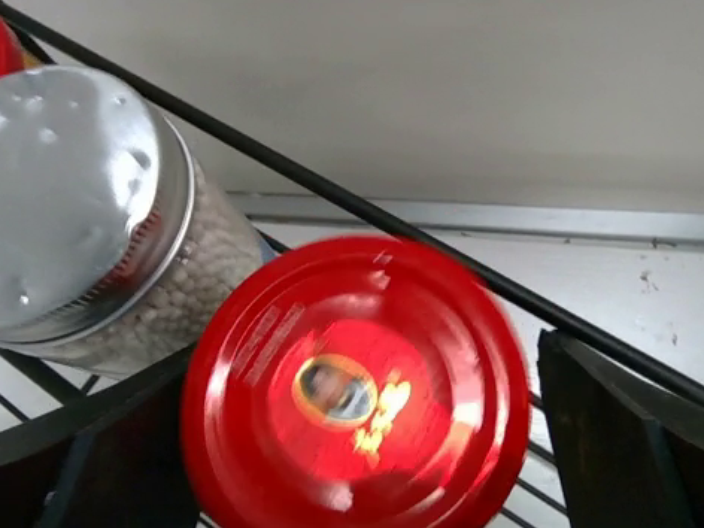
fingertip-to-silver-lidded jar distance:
0.072 meters
